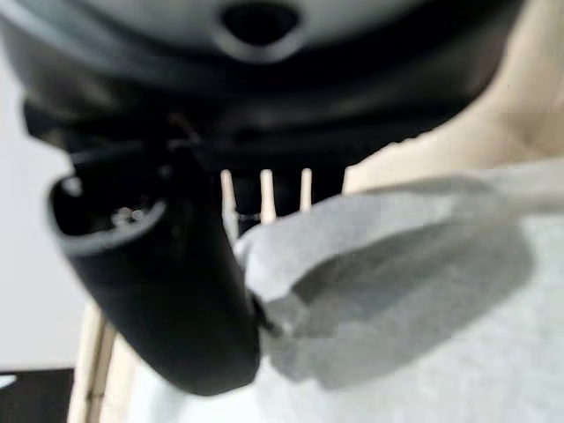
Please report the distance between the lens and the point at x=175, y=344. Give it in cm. 8.1 cm.
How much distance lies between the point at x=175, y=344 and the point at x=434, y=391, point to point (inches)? 3.5 in.
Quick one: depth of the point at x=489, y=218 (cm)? 12.7 cm.
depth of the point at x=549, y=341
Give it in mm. 86 mm.
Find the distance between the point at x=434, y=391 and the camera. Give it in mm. 92 mm.
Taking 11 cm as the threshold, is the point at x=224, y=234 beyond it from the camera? No.
